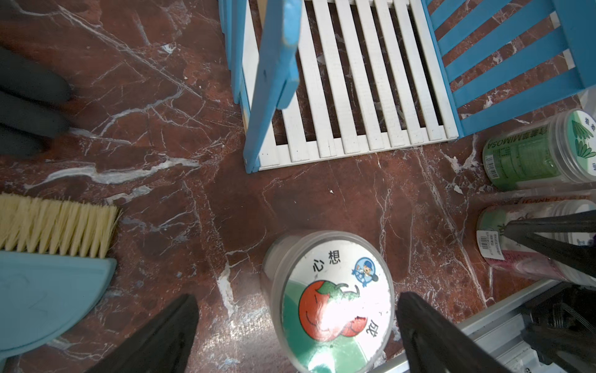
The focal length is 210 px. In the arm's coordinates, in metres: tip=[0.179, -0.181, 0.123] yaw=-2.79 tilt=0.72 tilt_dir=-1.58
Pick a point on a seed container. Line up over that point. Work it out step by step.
Seed container: pixel (331, 303)
Spot straight below the gripper: (281, 286)
Offset right in the picture ~ 0.032 m
Offset up in the picture ~ -0.011 m
Picture right, in the arm's axes = (cos(yaw), sin(yaw)) = (cos(-2.79), sin(-2.79)) = (-0.939, -0.344)
Picture up, in the arm's axes = (-sin(yaw), cos(yaw)) = (0.344, -0.939)
Move = offset right * picture right + offset up * picture up = 0.032 * (-0.939, -0.344) + (-0.011) * (0.344, -0.939) = (-0.034, -0.001) m
New position = tip + move = (0.179, -0.181) + (-0.034, -0.001) = (0.145, -0.182) m
Length of the move = sqrt((-0.034)**2 + (-0.001)**2) = 0.034 m
Already lined up (within 0.02 m)? 0.034 >= 0.02, so no
